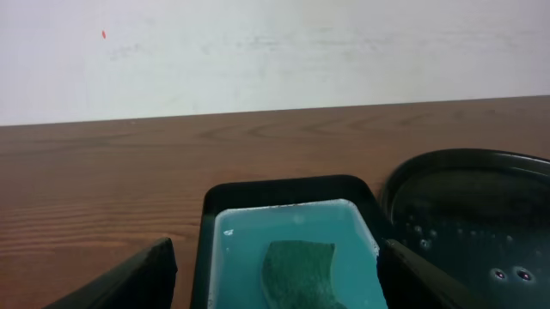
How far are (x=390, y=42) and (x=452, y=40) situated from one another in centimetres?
14.7

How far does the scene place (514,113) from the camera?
615 millimetres

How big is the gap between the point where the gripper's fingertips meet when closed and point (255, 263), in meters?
0.194

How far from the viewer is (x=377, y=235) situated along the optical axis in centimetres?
29.4

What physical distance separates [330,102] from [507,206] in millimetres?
374

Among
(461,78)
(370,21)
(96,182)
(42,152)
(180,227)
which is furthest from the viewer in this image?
(461,78)

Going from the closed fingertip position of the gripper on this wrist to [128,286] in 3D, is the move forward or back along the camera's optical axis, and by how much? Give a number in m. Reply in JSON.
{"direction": "back", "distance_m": 0.028}

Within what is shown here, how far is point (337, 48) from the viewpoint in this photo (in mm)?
567

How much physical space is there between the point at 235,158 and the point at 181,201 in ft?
0.386

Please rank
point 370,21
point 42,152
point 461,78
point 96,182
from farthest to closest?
point 461,78 > point 370,21 > point 42,152 > point 96,182

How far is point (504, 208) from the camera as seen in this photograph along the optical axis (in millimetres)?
347

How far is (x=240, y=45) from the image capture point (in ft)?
1.751

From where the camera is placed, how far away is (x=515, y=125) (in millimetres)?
559

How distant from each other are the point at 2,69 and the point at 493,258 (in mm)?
789

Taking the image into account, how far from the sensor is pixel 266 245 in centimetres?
29.3

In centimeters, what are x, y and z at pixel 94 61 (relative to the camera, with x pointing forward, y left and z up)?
(51.1, 33.8, 17.4)

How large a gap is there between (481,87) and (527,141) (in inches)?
8.90

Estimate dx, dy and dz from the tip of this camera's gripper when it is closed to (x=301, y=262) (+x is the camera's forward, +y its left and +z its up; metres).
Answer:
(0.151, -0.022, -0.061)

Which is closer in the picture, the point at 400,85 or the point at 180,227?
the point at 180,227

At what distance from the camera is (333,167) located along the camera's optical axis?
429 millimetres

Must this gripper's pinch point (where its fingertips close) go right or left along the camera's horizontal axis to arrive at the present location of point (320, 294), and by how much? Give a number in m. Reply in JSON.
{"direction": "right", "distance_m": 0.036}

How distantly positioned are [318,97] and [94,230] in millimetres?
474

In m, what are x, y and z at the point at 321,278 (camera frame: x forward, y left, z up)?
(0.235, -0.038, -0.105)

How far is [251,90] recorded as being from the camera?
0.583 meters

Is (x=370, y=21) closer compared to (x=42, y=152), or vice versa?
(x=42, y=152)

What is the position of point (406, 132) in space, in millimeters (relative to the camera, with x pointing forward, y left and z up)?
(530, -245, 43)
